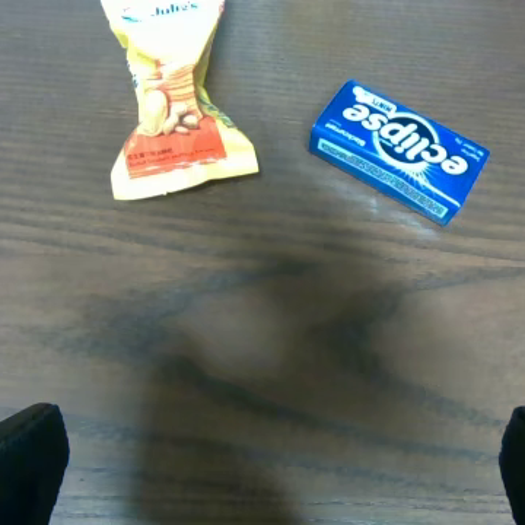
the yellow-and-orange packet at 175,108 left/right of gripper	Left.
tool-frame up/down offset to the yellow-and-orange packet at 175,108	0.041 m up.
gripper advance needed to reach the yellow-and-orange packet at 175,108	0.148 m.
